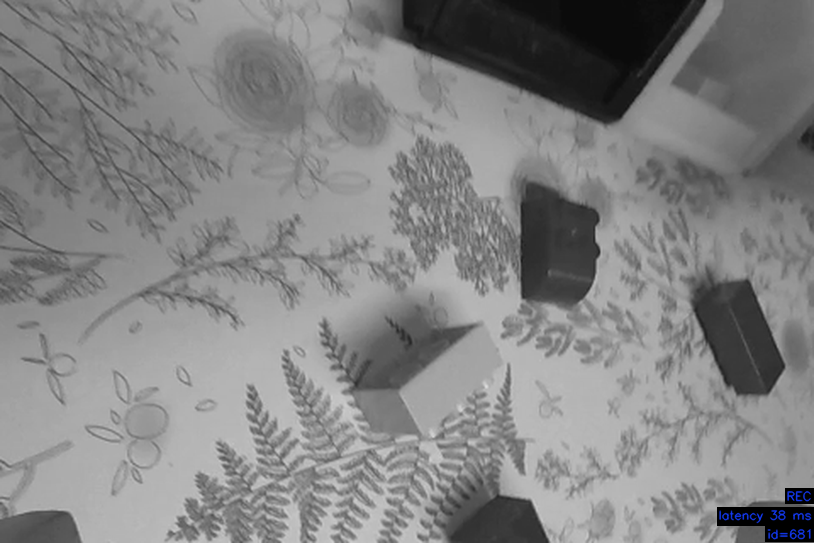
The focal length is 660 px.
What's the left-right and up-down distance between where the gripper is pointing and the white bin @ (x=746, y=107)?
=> 202 mm to the right and 3 mm up
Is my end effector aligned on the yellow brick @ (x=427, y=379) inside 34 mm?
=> No
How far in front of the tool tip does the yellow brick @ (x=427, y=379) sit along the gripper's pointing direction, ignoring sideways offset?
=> Around 128 mm
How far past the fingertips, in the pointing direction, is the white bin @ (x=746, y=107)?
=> Around 324 mm
